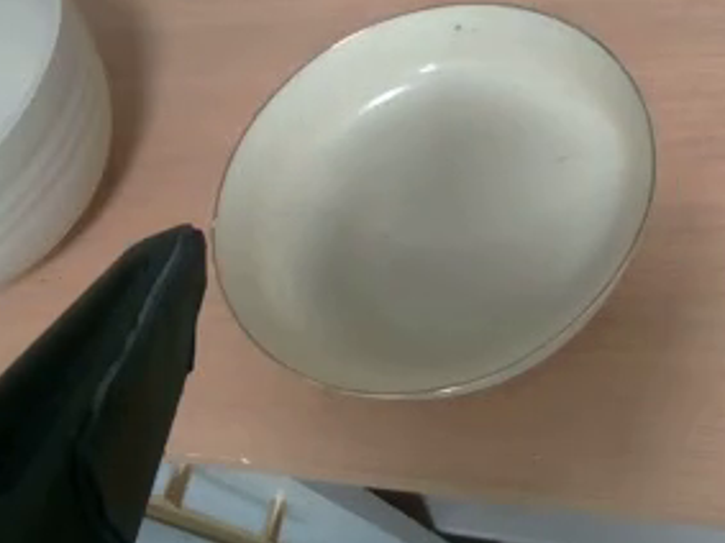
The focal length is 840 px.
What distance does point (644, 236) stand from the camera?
273mm

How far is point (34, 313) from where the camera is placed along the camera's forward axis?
1.173ft

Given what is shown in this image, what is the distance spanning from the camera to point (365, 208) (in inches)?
12.82

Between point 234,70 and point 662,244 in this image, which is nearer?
point 662,244

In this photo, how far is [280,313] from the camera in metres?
0.30

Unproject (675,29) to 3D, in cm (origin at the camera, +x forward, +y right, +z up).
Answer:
(31.8, 12.3, 9.5)

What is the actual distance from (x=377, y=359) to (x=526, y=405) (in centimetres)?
5.3

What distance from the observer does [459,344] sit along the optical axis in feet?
0.91

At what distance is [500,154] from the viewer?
0.32 m

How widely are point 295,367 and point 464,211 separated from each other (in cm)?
8.7

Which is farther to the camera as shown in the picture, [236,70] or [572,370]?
[236,70]

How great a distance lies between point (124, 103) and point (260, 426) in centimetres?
19.9

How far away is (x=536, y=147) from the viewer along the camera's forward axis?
308 mm

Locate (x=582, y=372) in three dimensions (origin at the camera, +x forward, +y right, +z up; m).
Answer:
(0.256, 0.069, -0.032)

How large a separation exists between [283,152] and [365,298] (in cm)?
7.2

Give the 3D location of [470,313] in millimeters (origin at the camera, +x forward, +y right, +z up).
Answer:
(281, 37, -14)

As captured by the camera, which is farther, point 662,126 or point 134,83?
point 134,83

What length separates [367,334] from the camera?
0.953 feet

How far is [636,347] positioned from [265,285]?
0.436 feet

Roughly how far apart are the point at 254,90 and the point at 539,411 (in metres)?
0.21

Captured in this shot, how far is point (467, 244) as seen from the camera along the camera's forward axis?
0.30 m
